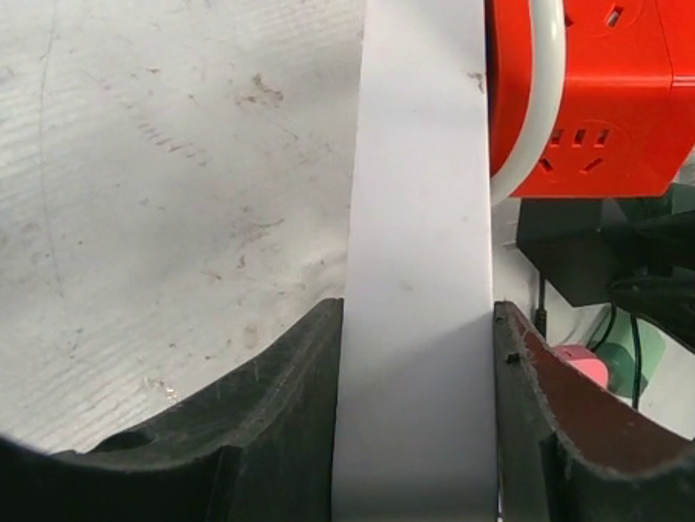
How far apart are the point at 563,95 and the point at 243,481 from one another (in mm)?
117

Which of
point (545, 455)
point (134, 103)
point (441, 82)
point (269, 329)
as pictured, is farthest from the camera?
point (269, 329)

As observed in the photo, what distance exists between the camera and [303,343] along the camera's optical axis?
0.12m

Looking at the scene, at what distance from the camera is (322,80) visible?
1.014ft

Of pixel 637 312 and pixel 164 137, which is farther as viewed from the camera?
pixel 637 312

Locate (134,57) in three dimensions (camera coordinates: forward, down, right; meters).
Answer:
(0.269, -0.079, -0.082)

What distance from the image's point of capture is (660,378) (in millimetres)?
446

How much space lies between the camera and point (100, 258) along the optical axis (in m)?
0.27

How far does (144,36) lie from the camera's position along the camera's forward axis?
27.1cm

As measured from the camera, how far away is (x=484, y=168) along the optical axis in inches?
5.68

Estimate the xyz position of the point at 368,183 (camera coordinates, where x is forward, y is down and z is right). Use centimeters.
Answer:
(14.5, -1.7, 0.5)

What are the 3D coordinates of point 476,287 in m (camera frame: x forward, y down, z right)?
(0.134, 0.005, 0.027)

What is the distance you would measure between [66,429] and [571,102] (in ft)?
0.71

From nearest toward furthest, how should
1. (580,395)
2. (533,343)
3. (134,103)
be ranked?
(580,395) < (533,343) < (134,103)

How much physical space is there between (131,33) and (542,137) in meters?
0.18

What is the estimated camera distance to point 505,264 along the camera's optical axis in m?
0.37

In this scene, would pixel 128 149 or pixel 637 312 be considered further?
pixel 637 312

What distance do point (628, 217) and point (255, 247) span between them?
0.19 metres

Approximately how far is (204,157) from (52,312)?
8.2cm

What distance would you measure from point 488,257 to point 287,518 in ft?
0.22

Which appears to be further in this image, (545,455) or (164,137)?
(164,137)

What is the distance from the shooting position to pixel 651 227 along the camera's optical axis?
1.066 feet

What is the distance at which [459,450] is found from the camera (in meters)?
0.12
